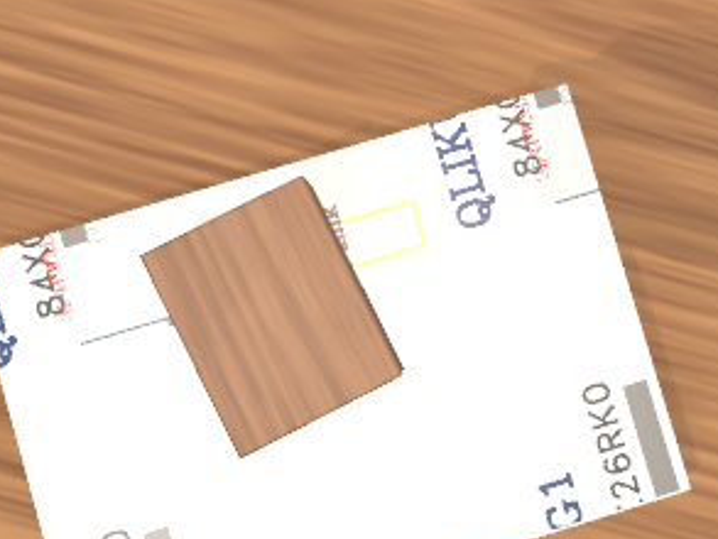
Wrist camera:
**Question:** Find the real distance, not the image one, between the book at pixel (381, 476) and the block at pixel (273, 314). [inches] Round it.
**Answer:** Approx. 3 inches

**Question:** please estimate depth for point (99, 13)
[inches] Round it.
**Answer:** Approx. 19 inches

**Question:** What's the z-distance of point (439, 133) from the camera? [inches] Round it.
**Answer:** Approx. 18 inches

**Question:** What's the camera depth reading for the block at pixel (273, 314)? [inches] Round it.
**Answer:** Approx. 16 inches

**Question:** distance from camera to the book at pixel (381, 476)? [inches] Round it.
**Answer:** Approx. 18 inches

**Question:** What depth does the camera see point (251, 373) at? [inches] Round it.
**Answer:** Approx. 16 inches

